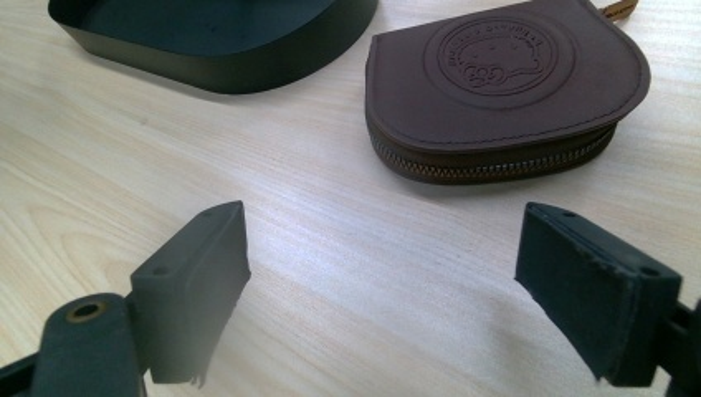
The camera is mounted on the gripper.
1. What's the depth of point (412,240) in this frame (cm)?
I'd say 14.7 cm.
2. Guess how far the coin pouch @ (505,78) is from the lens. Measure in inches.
Roughly 5.7 in.
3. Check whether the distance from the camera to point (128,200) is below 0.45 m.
Yep
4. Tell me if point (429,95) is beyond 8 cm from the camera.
Yep
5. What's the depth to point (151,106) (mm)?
It's roughly 237 mm from the lens.
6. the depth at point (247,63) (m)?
The camera is 0.199 m from point (247,63).
